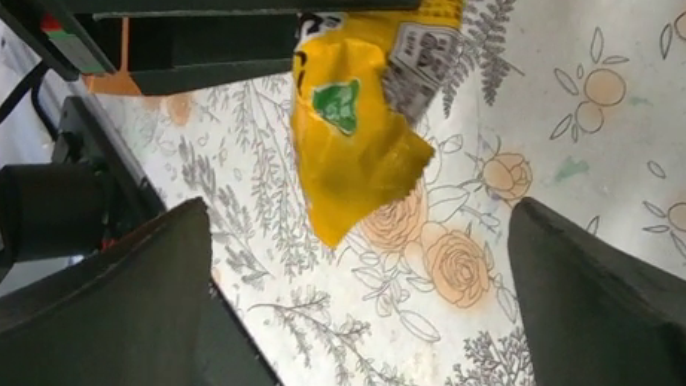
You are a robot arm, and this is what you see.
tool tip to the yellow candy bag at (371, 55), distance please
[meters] About 0.036 meters.
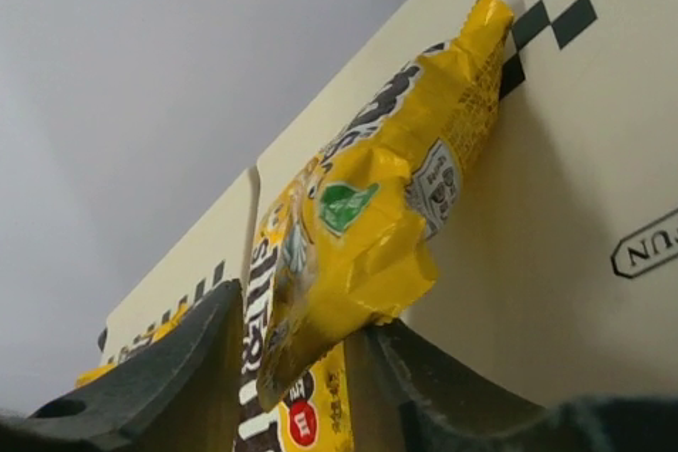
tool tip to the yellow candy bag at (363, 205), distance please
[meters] About 0.043 meters.
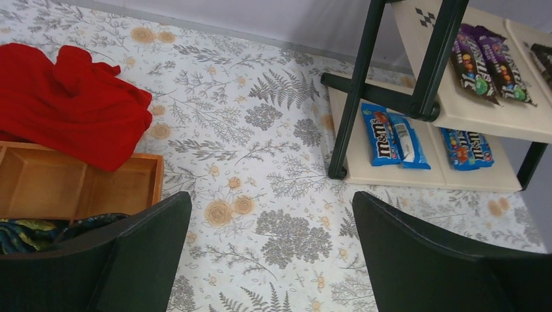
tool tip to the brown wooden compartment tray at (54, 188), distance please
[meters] About 0.358 meters.
